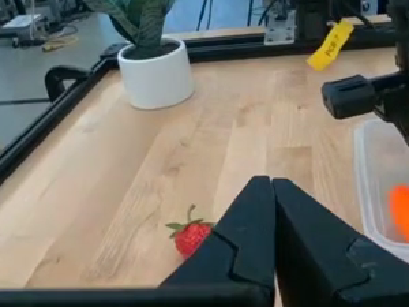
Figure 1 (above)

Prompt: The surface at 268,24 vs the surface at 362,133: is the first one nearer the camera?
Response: No.

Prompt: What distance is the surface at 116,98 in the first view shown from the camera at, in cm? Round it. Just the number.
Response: 68

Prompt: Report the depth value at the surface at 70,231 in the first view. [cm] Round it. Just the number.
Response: 43

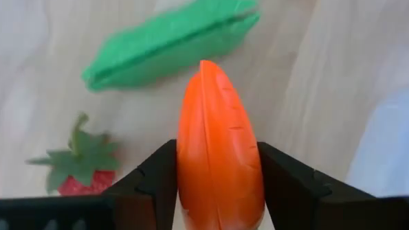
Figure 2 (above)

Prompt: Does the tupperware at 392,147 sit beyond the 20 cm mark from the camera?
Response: No.

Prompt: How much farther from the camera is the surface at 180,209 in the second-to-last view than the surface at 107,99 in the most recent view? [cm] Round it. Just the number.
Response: 29

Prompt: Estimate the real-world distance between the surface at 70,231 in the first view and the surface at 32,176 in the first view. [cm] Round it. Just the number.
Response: 13

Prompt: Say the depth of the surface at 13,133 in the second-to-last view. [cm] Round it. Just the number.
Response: 277

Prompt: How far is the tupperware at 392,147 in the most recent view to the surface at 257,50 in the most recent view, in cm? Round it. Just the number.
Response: 11

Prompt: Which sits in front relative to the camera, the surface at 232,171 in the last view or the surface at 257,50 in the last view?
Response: surface at 232,171 in the last view

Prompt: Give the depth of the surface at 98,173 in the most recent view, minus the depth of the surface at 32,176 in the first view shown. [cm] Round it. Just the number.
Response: -42

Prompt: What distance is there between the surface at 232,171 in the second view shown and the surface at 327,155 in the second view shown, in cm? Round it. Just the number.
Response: 10

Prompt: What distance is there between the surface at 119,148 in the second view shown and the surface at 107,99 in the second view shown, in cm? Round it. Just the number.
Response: 3

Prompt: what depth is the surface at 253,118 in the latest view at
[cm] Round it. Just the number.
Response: 14

